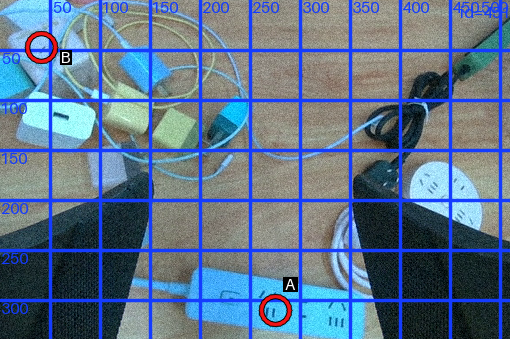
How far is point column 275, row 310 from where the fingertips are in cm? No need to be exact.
22 cm
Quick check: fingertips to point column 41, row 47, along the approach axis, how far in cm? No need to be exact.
19 cm
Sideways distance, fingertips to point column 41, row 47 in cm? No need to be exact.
left: 20 cm
